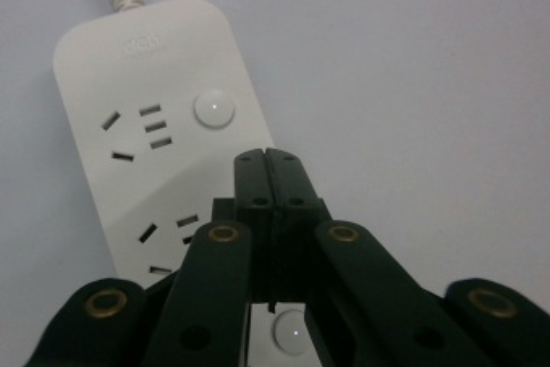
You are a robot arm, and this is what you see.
To fit around the round switch button near <215, 109>, the fingers should spread 1.4 cm.
The round switch button near <215, 109> has a depth from the camera of 12.9 cm.
